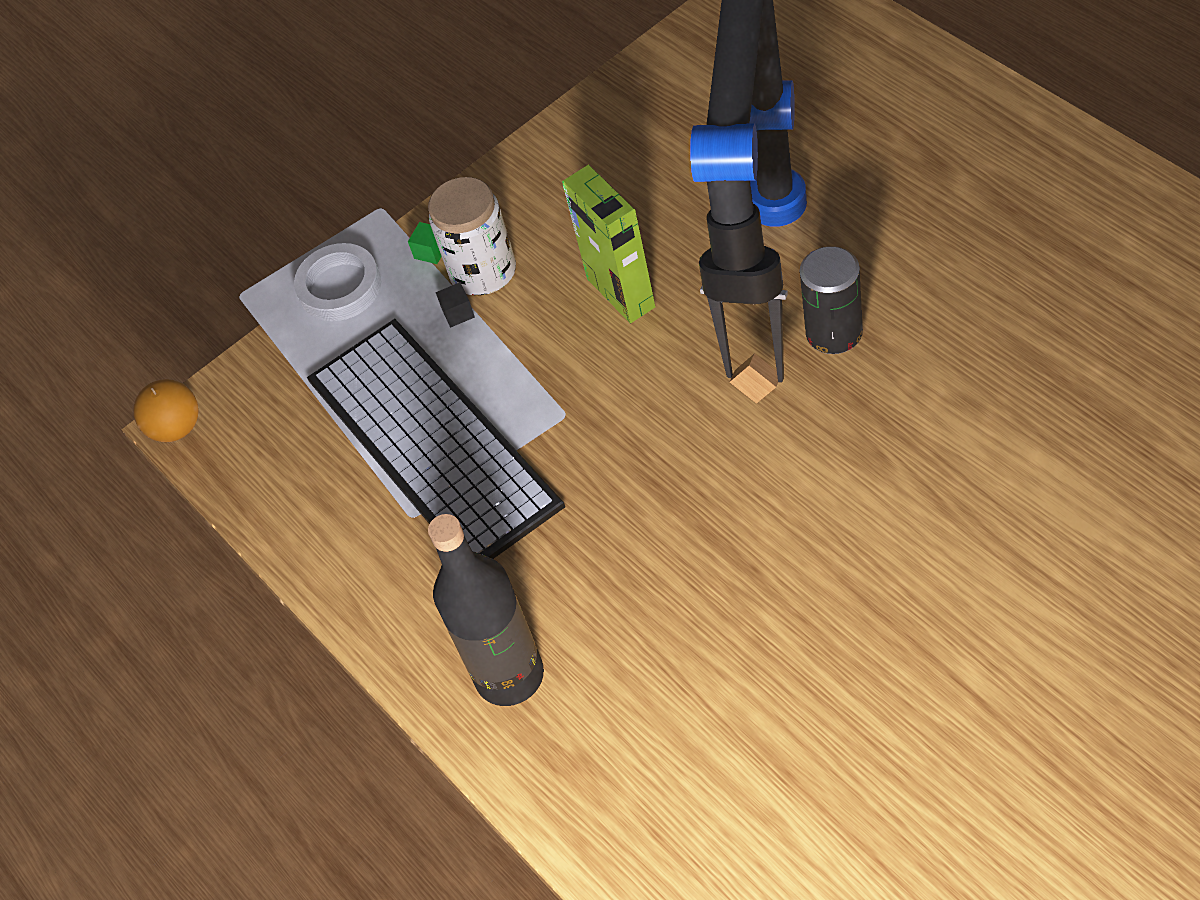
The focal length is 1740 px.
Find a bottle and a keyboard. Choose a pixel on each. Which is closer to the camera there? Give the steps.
Bottle: pixel (484, 618), depth: about 167.9 cm
Keyboard: pixel (434, 440), depth: about 202.1 cm
Comparison: 167.9 < 202.1
Answer: bottle
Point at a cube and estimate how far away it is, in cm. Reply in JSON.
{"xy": [455, 304], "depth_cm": 210.5}
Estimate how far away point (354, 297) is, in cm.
214.8
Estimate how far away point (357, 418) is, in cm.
205.2
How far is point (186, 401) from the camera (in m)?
2.061
